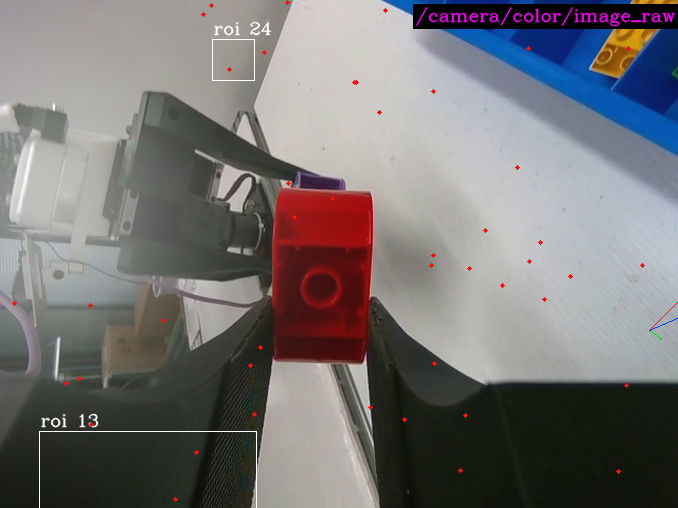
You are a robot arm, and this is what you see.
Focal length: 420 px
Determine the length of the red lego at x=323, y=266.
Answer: approximately 5.7 cm
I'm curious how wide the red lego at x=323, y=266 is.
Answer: approximately 3.2 cm
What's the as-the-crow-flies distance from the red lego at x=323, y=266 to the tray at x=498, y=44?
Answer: approximately 19.5 cm
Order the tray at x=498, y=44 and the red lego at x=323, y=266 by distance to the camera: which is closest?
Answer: the red lego
